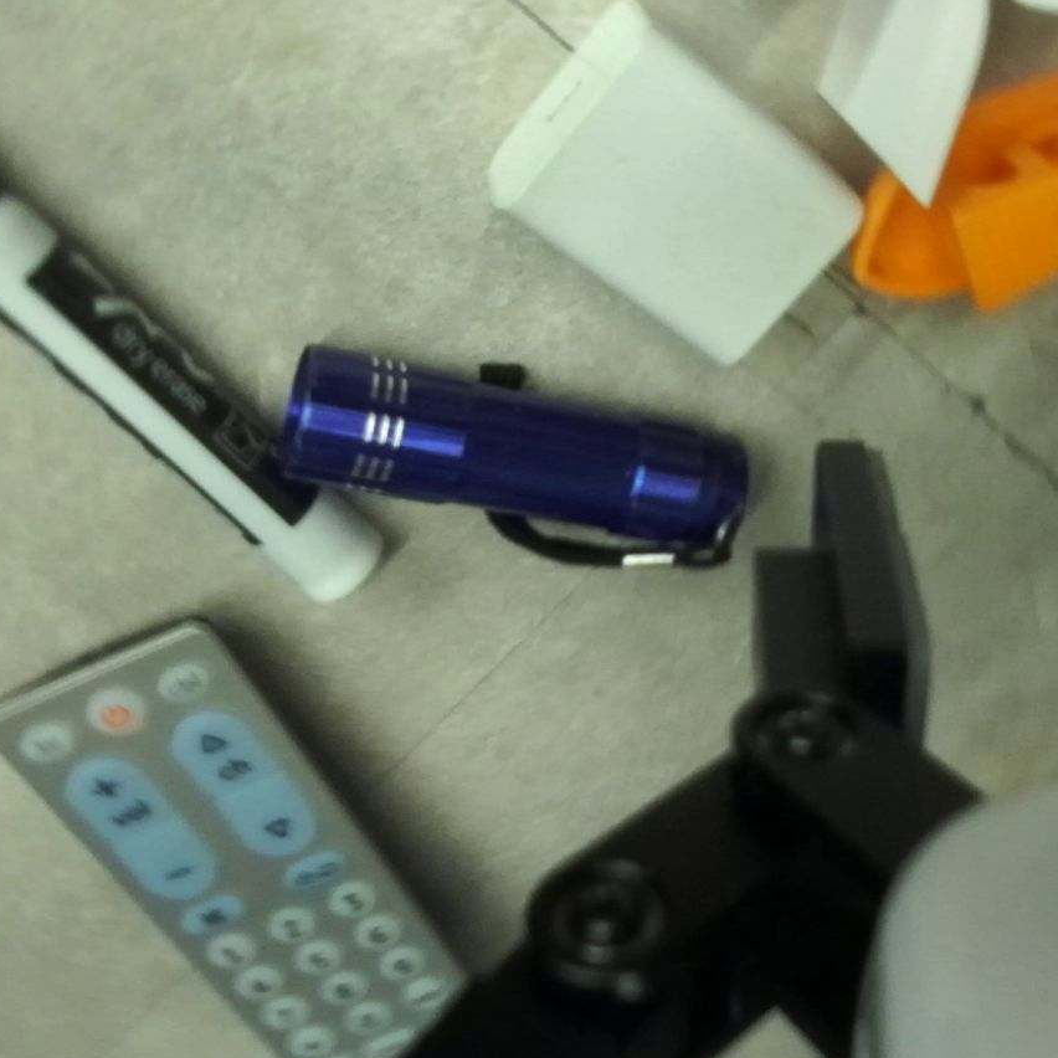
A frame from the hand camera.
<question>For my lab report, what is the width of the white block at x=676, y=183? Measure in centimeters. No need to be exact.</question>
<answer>About 4 centimeters.</answer>
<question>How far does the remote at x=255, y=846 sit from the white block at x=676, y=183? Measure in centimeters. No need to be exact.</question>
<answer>About 17 centimeters.</answer>
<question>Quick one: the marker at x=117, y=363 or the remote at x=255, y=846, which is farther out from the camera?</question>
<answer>The remote.</answer>
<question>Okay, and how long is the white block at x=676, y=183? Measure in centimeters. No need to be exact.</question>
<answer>About 6 centimeters.</answer>
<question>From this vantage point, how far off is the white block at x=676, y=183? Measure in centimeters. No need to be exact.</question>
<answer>About 22 centimeters.</answer>
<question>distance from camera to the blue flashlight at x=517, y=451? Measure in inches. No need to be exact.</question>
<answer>About 10 inches.</answer>
